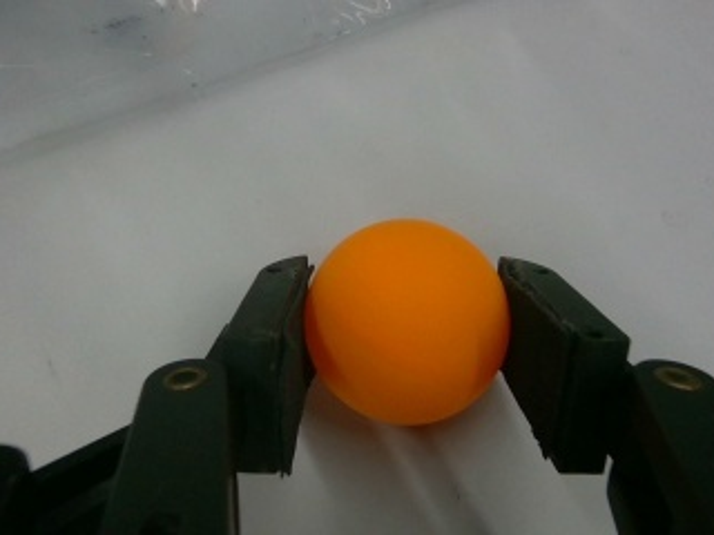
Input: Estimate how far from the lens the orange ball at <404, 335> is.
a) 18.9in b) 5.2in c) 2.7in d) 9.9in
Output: c)
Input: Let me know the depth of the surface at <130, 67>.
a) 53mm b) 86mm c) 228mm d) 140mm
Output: d)
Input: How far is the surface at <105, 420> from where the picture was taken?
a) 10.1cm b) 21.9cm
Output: a)
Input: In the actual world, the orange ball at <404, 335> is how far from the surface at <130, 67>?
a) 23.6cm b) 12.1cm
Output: b)
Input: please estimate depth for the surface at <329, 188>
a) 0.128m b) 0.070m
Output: a)
